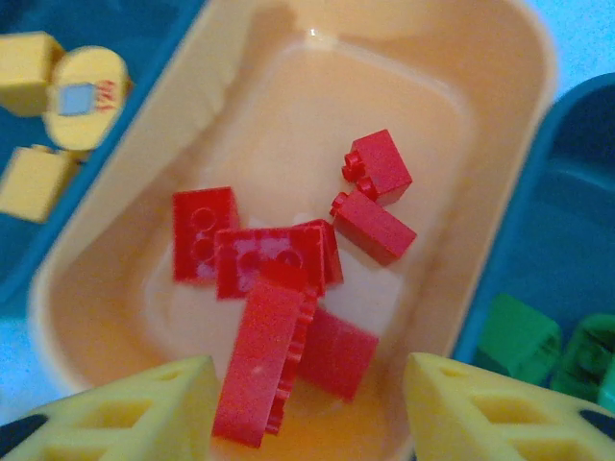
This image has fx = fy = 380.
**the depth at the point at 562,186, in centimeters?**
~21 centimeters

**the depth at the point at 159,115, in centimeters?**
~17 centimeters

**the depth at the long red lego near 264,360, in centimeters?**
~14 centimeters

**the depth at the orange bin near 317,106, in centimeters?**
~23 centimeters

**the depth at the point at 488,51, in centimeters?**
~20 centimeters

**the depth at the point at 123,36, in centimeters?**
~25 centimeters

